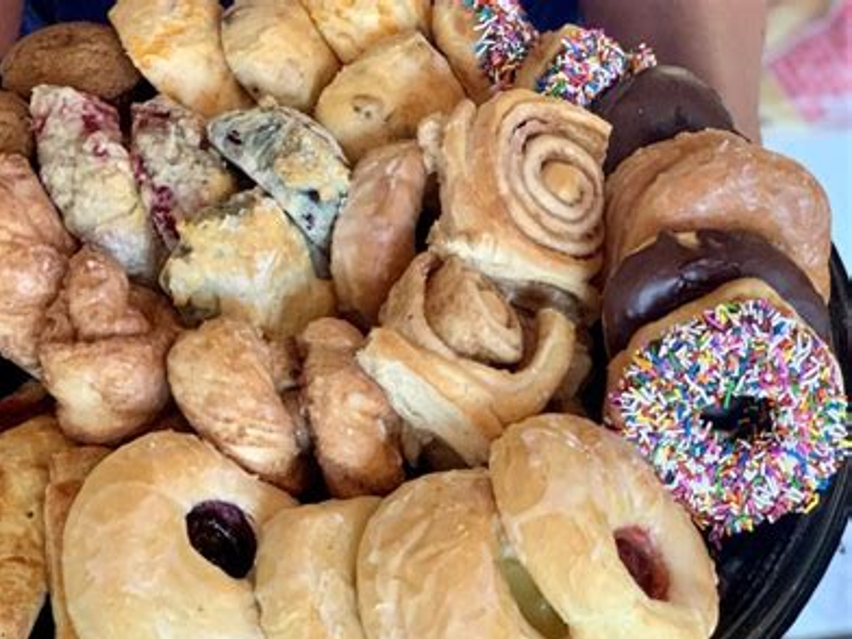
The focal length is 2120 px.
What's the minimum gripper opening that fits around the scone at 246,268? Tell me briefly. About 6.9cm across.
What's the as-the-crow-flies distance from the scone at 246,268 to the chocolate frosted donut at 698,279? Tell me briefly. Roughly 18.7cm in a straight line.
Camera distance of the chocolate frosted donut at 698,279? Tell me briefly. I'd say 81.9cm.
